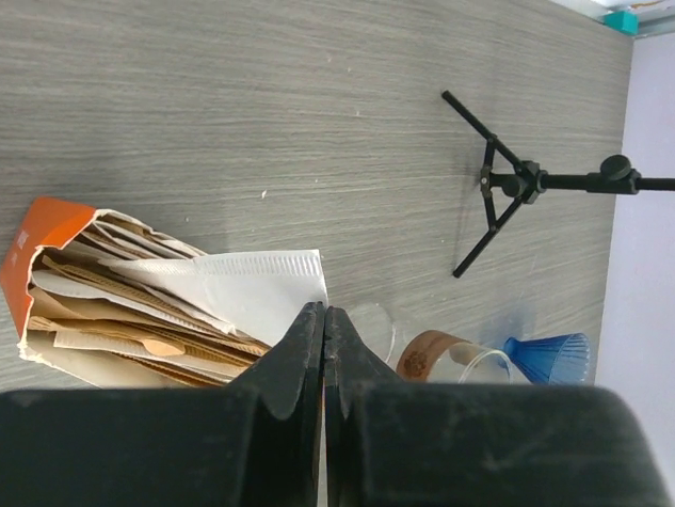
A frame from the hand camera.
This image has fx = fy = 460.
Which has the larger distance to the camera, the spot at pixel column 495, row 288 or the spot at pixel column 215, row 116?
the spot at pixel column 495, row 288
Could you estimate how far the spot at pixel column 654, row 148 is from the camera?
71.2cm
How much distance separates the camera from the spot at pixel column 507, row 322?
58.7cm
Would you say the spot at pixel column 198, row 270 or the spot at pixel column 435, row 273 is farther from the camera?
the spot at pixel column 435, row 273
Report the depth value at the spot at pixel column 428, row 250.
47.0cm
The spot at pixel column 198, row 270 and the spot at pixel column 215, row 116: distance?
17.7cm
